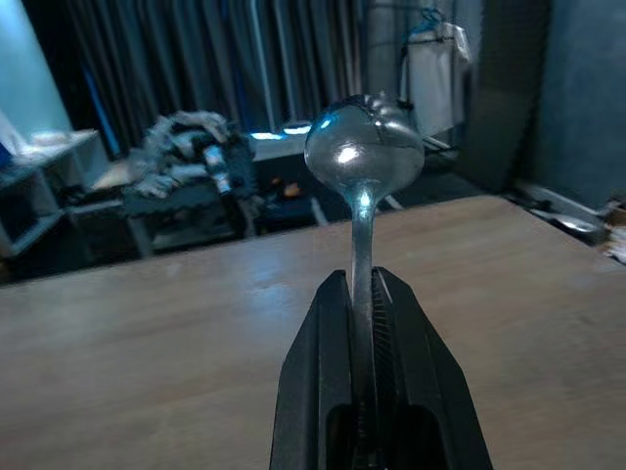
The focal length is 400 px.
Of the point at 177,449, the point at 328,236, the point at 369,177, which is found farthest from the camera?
the point at 328,236

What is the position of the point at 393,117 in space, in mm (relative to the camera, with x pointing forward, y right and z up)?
(139, 29, 37)

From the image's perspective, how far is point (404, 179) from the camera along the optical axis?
139 millimetres

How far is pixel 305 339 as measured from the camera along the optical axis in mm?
80

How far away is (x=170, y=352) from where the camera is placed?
31.0cm

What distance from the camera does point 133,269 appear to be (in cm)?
43.9

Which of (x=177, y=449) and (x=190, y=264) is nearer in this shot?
(x=177, y=449)

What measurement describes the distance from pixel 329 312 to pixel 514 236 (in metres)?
0.390

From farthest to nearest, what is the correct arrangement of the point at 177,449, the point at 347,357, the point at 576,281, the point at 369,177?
the point at 576,281, the point at 177,449, the point at 369,177, the point at 347,357

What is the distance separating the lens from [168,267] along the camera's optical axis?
43.5 centimetres

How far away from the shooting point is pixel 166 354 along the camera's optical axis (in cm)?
30.9

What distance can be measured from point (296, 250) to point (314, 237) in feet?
0.108

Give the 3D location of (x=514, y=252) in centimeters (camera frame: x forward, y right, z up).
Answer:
(38.7, 19.8, -2.6)

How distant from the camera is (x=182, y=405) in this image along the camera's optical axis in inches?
10.26

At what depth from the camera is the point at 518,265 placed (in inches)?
14.38

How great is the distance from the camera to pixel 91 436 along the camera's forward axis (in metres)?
0.248

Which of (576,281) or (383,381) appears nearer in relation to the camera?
(383,381)

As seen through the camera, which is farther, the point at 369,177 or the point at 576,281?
the point at 576,281

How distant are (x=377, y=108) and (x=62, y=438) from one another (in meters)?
0.273

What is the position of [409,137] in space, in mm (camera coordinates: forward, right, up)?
(139, 34, 31)

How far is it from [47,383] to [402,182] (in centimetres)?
30.6

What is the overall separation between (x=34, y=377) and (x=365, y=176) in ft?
1.026

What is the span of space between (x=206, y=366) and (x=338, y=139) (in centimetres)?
22.0
